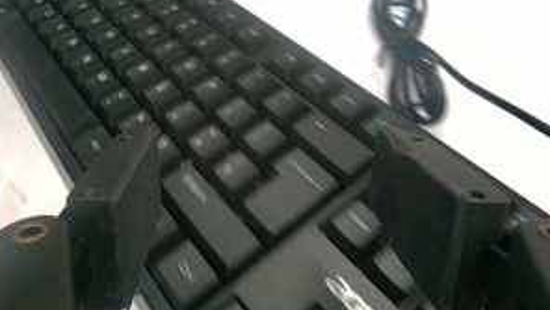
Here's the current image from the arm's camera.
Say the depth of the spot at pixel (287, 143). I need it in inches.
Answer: About 6.6 inches
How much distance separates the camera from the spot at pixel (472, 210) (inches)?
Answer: About 2.9 inches
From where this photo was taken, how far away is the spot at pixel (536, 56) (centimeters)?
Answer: About 24.0 centimeters
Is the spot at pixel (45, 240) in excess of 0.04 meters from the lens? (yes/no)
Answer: Yes
